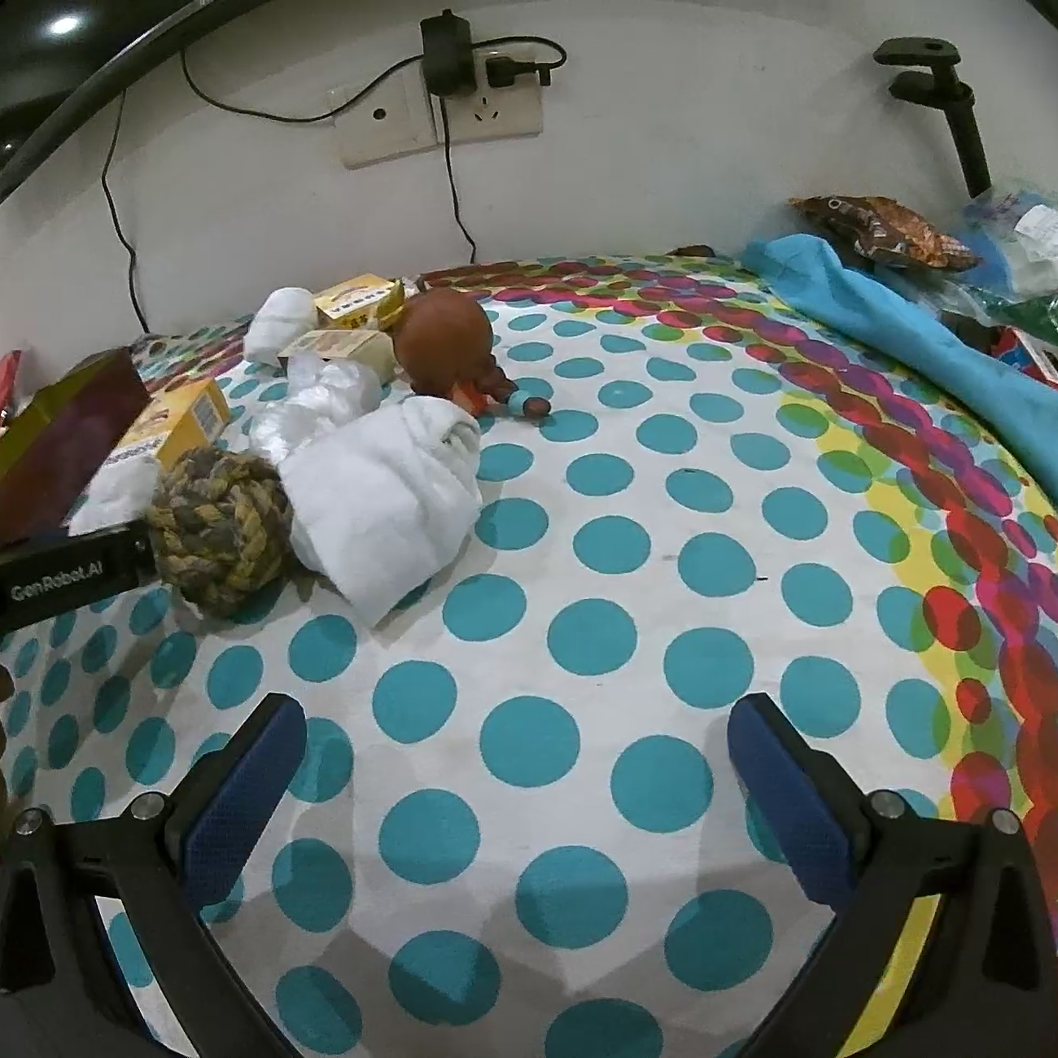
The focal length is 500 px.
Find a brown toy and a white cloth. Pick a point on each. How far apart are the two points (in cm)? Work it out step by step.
Brown toy: at (443, 328), depth ≈ 17.8 cm
White cloth: at (385, 497), depth ≈ 13.2 cm
Difference in the image plane ≈ 7.2 cm
Depth difference = 17.8 − 13.2 = 4.6 cm
Total distance = √(difference in the image plane² + depth difference²) = √(7.2² + 4.6²) = 8.5 cm
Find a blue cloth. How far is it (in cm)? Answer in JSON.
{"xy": [824, 281], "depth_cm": 25.1}
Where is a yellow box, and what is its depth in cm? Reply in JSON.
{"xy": [344, 306], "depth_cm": 27.6}
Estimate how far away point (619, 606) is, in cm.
14.1
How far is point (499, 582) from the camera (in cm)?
15.3
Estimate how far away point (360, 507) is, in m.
0.131
